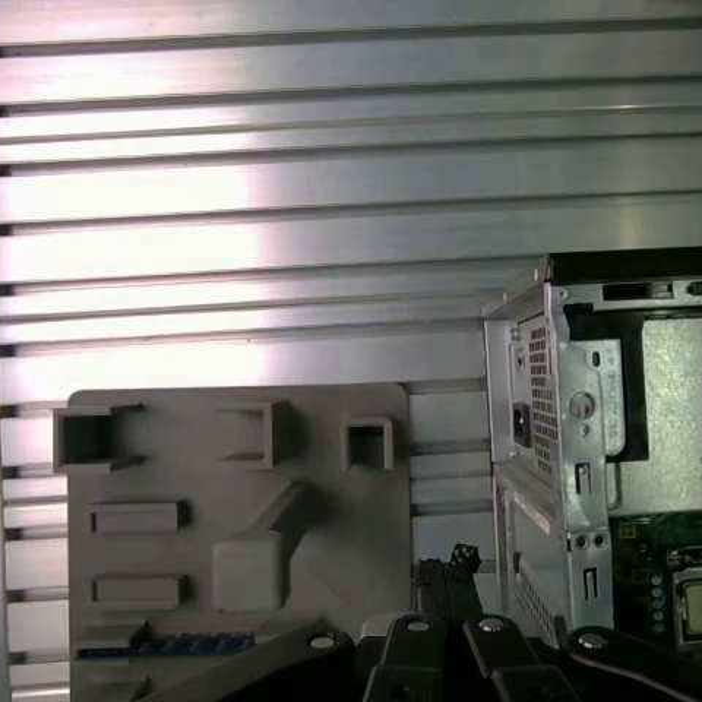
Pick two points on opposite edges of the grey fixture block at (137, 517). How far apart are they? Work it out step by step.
Physical span ≈ 5.7 cm
Opposite edges: (92, 517), (186, 517)
Span in pixels = 186 - 92 = 94 px
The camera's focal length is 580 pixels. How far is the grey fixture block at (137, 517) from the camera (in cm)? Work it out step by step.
Distance = focal length × physical span / span in pixels = 580 × 5.7 / 94 = 35.2 cm
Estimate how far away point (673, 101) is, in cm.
39.2
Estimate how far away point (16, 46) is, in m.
0.385
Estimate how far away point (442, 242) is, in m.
0.385
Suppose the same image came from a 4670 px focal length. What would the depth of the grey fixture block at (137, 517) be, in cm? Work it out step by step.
Distance = focal length × physical span / span in pixels = 4670 × 5.7 / 94 = 283.2 cm
